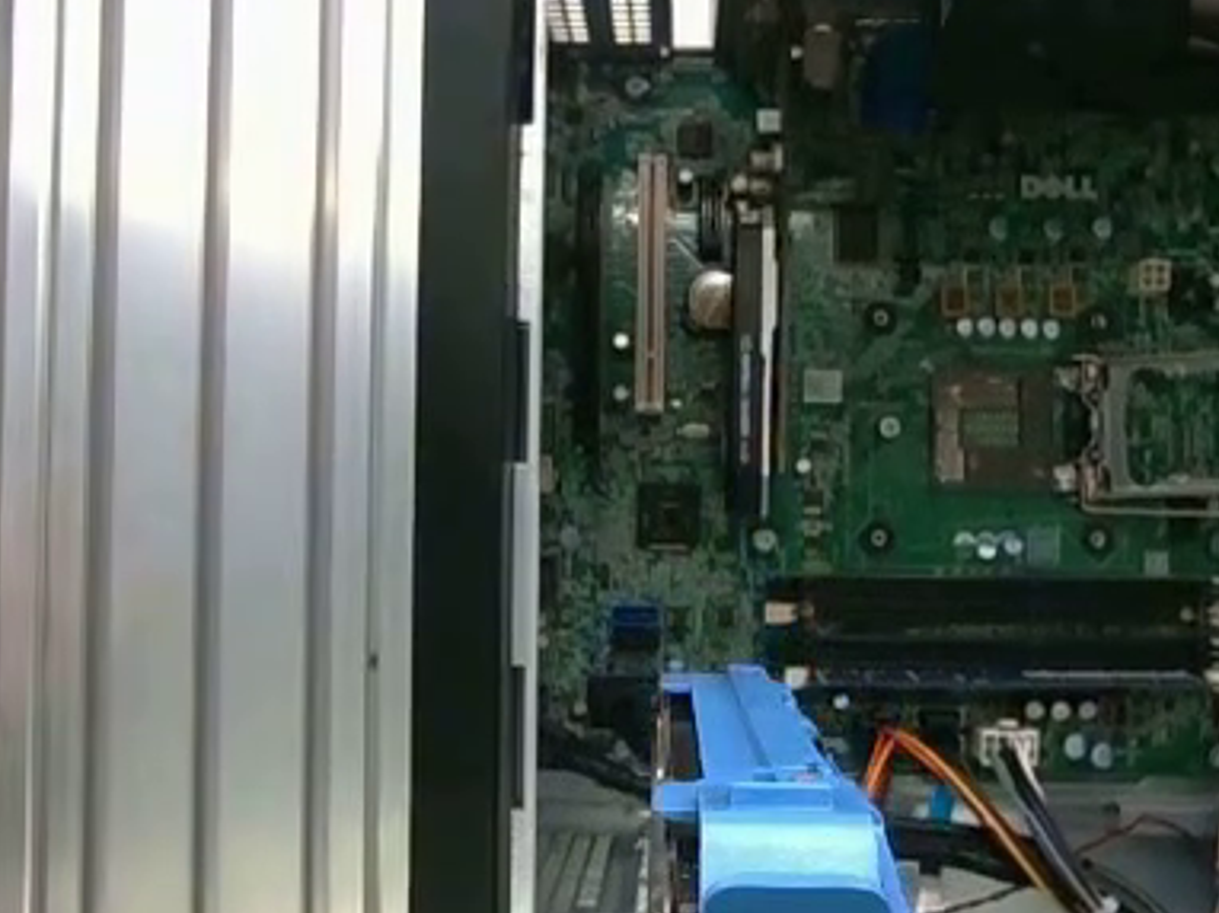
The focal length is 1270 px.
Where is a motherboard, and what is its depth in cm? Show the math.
Pixel: (914, 407)
Endpoints: (883, 723), (923, 131)
Apparent size = √((923 - 883)² + (723 - 131)²) = 593 px
Real size ≈ 20.1 cm
Depth = focal length × real size / apparent size = 1270 × 20.1 / 593 = 43.0 cm
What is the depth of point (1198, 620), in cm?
42.0
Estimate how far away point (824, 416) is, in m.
0.43
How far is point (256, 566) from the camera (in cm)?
45.0
